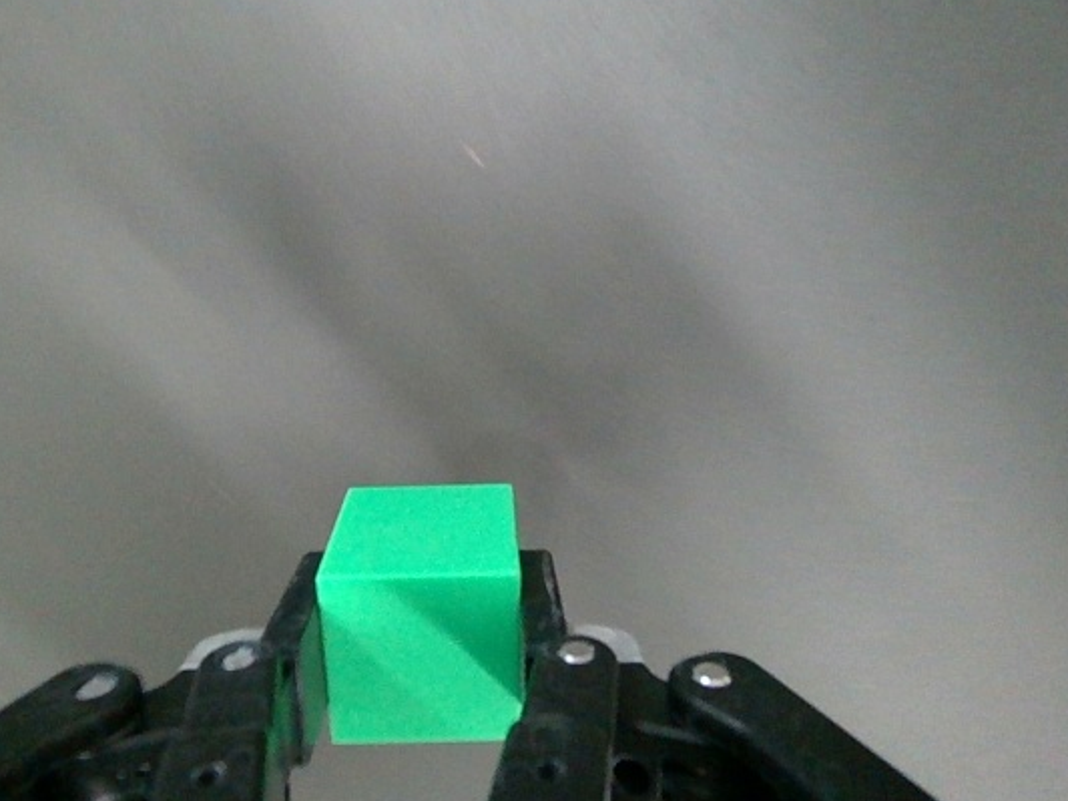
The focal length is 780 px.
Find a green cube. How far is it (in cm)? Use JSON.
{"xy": [420, 569], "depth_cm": 13.6}
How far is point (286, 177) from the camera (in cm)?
23.0
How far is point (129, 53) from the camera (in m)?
0.221
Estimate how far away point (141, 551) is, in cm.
27.8
